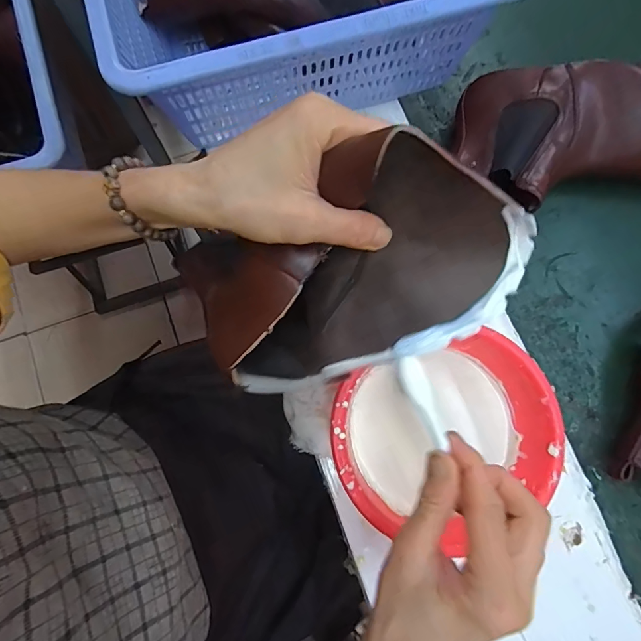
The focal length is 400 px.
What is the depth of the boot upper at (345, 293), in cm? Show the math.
Edge pixels: (224, 370), (491, 181)
Actual span: about 21.3 cm
Apparent span = sqrt((491 - 224)^2 + (370 - 181)^2) = 327 px
Distance = focal length * actual span / apparent span = 400 * 21.3 / 327 = 26.1 cm
